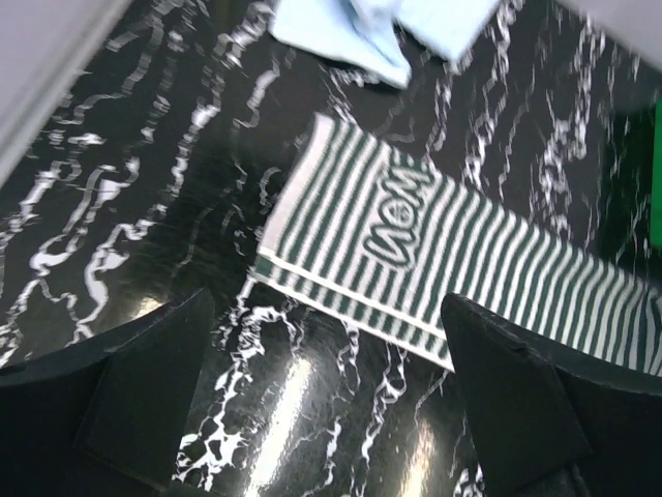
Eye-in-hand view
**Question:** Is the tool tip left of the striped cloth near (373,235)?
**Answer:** Yes

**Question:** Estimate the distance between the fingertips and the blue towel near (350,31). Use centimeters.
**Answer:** 37.7 centimeters

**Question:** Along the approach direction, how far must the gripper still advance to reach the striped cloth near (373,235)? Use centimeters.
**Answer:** 19.6 centimeters

